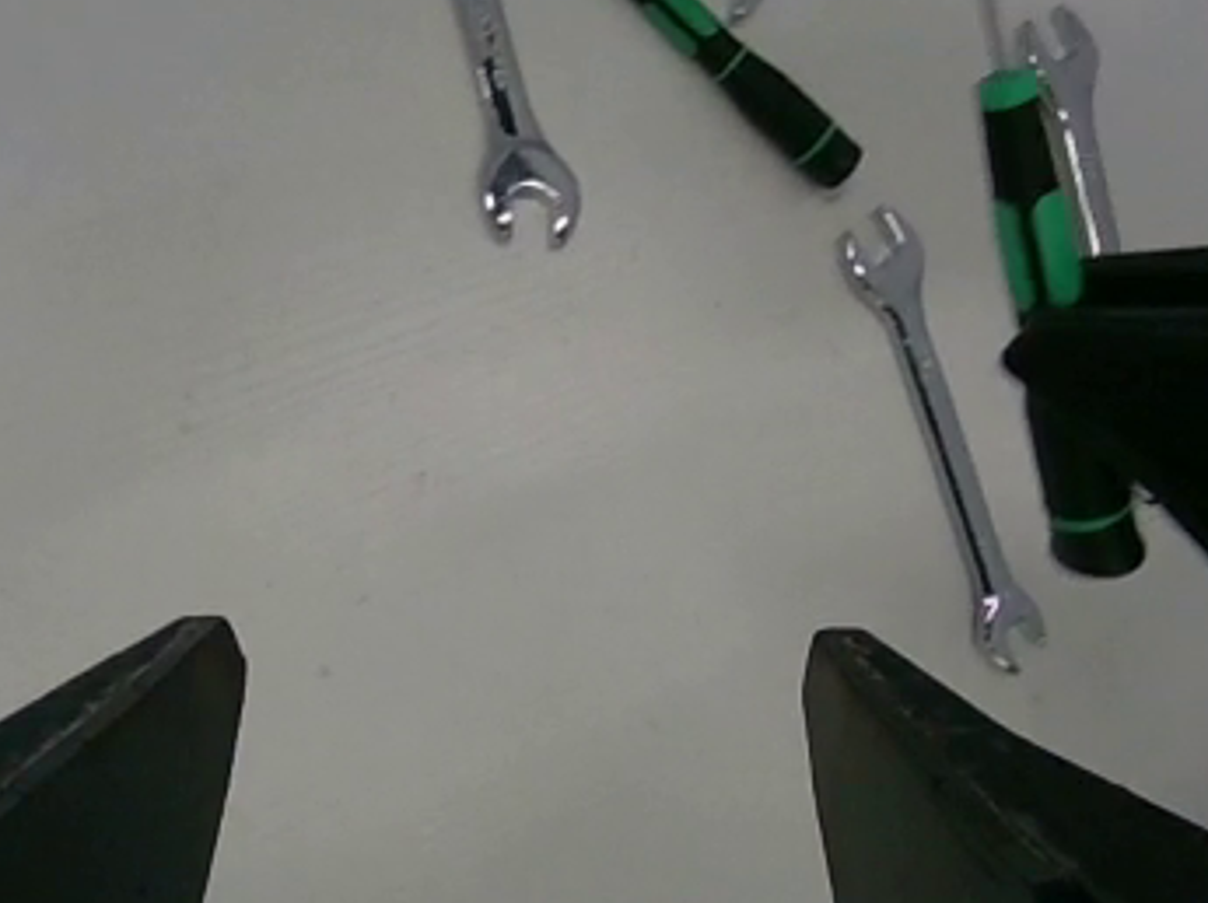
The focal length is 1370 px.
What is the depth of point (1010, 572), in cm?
43.1
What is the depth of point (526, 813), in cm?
35.2
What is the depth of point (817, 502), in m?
0.40
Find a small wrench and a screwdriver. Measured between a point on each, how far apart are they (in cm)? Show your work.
Small wrench: at (887, 281), depth ≈ 42.1 cm
Screwdriver: at (786, 117), depth ≈ 39.8 cm
Difference across the image ≈ 5.6 cm
Depth difference = 42.1 − 39.8 = 2.3 cm
Total distance = √(difference across the image² + depth difference²) = √(5.6² + 2.3²) = 6.1 cm
